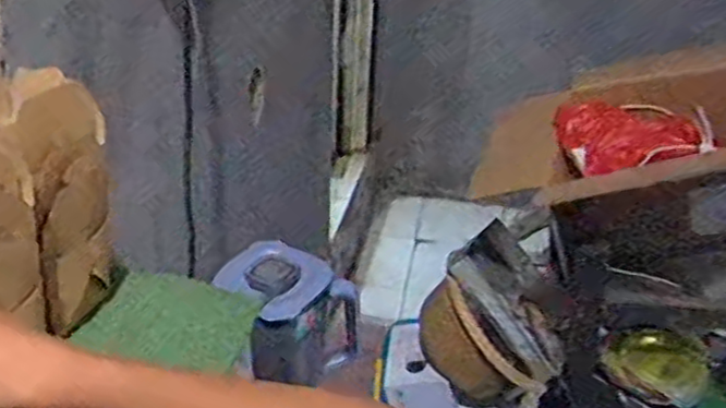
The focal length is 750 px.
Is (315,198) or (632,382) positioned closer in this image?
(632,382)

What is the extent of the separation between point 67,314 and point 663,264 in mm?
870

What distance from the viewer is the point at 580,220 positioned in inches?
42.95

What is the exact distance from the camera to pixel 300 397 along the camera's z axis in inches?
14.46

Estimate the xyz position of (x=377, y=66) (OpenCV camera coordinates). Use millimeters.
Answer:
(49, -456, 2484)

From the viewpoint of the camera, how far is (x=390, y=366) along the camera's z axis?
134.7 cm

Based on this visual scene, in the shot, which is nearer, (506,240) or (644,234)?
(644,234)

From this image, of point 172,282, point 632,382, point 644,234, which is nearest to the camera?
point 172,282

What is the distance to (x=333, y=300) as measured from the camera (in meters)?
0.994

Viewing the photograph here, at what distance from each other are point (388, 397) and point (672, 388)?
1.558 feet

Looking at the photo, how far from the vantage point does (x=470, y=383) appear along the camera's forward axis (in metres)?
1.216

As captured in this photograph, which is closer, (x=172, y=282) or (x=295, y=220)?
(x=172, y=282)

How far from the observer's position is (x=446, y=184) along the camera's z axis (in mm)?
2771

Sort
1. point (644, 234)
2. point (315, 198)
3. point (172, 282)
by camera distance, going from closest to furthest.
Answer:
point (172, 282) < point (644, 234) < point (315, 198)

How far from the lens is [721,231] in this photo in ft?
3.505

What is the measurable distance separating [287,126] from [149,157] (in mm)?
1075

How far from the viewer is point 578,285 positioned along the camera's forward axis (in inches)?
47.37

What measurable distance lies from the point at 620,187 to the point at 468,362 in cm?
37.5

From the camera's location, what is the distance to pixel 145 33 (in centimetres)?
82.6

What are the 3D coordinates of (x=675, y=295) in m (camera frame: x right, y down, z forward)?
(0.484, 0.141, 1.164)

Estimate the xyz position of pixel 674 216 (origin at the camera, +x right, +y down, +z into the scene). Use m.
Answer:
(0.439, 0.018, 1.059)

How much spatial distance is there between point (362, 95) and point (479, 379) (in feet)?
4.893

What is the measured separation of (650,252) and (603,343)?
0.698 feet
